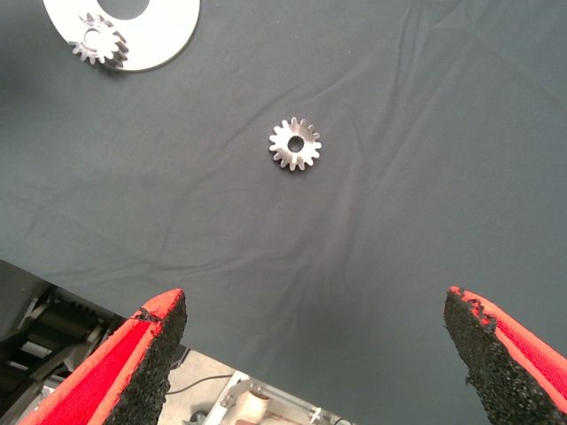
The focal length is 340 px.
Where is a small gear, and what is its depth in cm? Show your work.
Position in the image: (299, 133)
Opposite edges: (285, 120), (305, 167)
Apparent size = √((305 - 285)² + (167 - 120)²) = 51 px
Actual size ≈ 4.8 cm
Distance = focal length · actual size / apparent size = 340 · 4.8 / 51 = 32.0 cm
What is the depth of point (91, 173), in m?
0.332
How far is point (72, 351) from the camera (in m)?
0.746
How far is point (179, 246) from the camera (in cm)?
35.3
